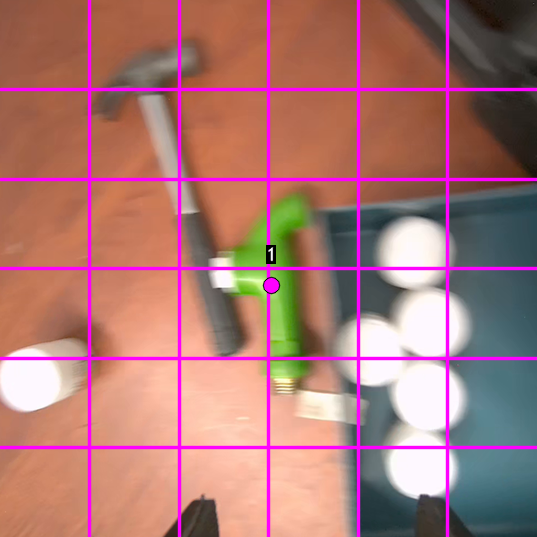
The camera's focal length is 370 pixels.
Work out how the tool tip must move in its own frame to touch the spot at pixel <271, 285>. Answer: Move 3.0 cm left, 1.0 cm up and 12.6 cm forward.
